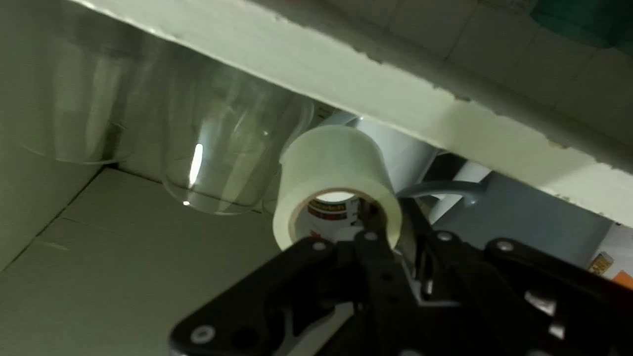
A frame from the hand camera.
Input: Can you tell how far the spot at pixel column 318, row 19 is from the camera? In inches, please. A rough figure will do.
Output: 6in.
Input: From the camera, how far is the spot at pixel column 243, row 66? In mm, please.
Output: 120mm.
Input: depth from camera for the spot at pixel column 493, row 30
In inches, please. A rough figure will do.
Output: 16in.
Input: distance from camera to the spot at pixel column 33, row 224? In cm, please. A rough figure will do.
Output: 32cm.
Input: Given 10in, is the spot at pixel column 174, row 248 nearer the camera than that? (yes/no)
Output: No.
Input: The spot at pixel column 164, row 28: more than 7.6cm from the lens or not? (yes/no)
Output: Yes.
